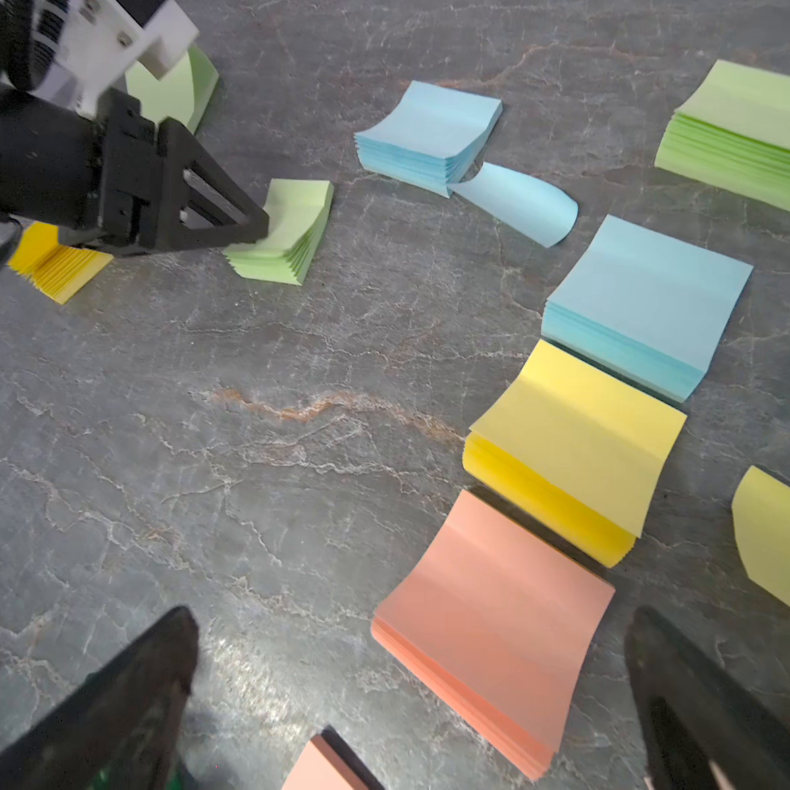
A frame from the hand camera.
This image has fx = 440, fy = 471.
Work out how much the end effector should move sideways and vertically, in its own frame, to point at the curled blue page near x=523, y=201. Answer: 7.2 centimeters to the right / 5.9 centimeters up
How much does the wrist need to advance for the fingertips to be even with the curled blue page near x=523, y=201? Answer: 23.6 centimeters
